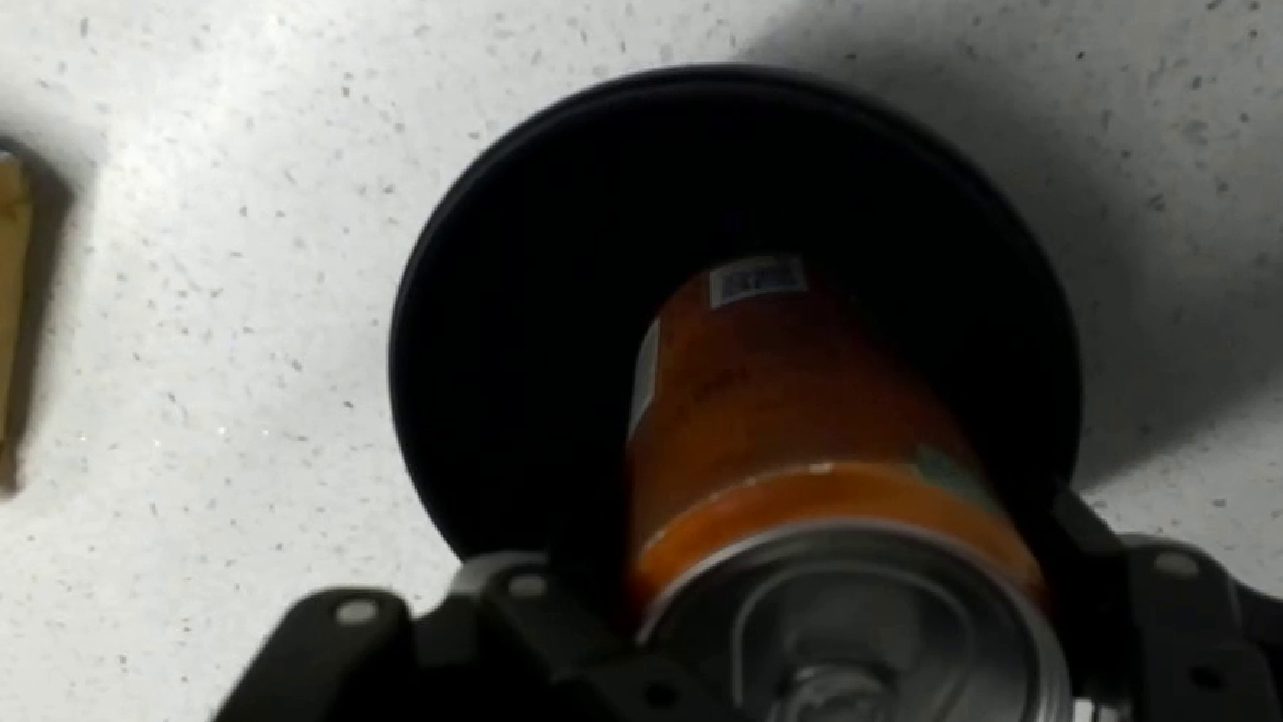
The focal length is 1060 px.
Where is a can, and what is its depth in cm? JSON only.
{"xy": [829, 549], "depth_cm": 12.9}
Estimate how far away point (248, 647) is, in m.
0.320
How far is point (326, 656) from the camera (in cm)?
10.9
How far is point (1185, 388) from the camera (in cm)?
22.5
